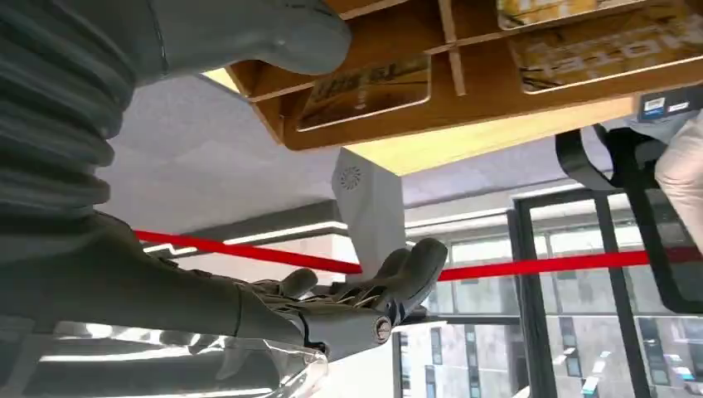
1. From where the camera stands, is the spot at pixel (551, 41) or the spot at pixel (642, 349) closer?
In this photo, of the spot at pixel (551, 41) and the spot at pixel (642, 349), the one closer to the camera is the spot at pixel (551, 41).
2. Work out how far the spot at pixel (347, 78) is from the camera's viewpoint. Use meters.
By my estimate, the spot at pixel (347, 78) is 0.160 m from the camera.
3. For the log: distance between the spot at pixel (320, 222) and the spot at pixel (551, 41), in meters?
The distance separating the spot at pixel (320, 222) and the spot at pixel (551, 41) is roughly 3.007 m.
